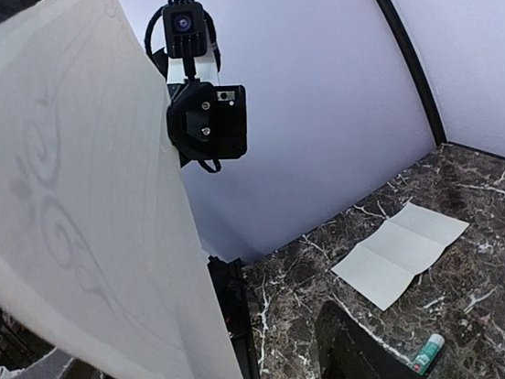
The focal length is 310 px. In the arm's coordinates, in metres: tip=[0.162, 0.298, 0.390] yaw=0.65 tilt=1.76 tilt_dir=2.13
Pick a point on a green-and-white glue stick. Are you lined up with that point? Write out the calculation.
Green-and-white glue stick: pixel (427, 355)
Spot straight below the gripper: below the picture
Error right in the picture ≈ 0.127 m
Error up in the picture ≈ 0.154 m
Picture right, in the arm's axes = (cos(yaw), sin(yaw)) = (cos(0.65), sin(0.65)) = (0.796, 0.605)
Picture up, in the arm's axes = (-sin(yaw), cos(yaw)) = (-0.605, 0.796)
Move = error right · picture right + error up · picture up = 0.127 · (0.796, 0.605) + 0.154 · (-0.605, 0.796) = (0.008, 0.199) m
Target = tip + move = (0.162, 0.298) + (0.008, 0.199) = (0.170, 0.497) m
Length of the move = √(0.008² + 0.199²) = 0.199 m
Lined up (within 0.02 m)? 0.199 ≥ 0.02, so no
